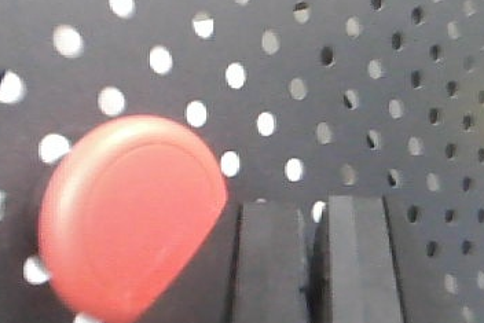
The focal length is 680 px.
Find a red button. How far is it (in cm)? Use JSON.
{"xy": [131, 217], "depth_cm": 13.5}
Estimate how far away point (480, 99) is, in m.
0.274
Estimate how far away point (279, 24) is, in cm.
18.9
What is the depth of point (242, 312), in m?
0.082
